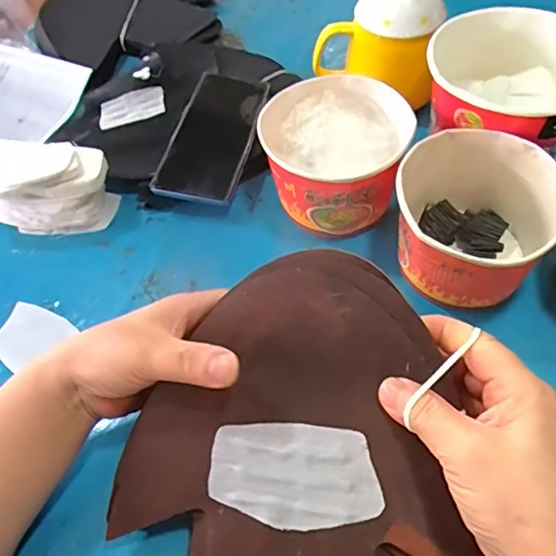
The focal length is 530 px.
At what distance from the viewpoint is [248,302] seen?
12.06 inches

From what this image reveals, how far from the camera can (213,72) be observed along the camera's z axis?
0.548 meters

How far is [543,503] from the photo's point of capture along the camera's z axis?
0.229m

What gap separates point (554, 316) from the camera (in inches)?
15.48

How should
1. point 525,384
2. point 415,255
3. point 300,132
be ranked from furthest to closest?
point 300,132, point 415,255, point 525,384

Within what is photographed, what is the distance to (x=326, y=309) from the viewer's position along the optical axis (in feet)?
0.955

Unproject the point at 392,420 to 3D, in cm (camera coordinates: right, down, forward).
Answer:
(6.1, 7.6, 28.6)

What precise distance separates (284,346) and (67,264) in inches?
9.97

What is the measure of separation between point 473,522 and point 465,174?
0.269 meters

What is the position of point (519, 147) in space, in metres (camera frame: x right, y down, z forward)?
(0.176, -0.095, 0.385)

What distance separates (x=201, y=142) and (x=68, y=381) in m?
0.261

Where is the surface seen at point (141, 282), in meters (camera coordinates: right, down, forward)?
(-0.114, 0.004, 0.443)

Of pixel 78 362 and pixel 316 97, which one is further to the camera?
pixel 316 97

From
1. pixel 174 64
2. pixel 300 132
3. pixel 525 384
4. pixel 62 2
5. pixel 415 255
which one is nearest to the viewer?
pixel 525 384

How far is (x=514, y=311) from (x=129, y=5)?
0.549 meters

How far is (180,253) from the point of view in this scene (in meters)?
0.460

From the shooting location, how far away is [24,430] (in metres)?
0.309

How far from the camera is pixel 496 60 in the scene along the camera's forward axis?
44.7 centimetres

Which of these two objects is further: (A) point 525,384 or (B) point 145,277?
(B) point 145,277

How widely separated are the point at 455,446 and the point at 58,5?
63.8 cm

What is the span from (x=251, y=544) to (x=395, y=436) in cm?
10.0

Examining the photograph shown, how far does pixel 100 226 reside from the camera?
48.8 cm

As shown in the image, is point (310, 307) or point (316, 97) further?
point (316, 97)
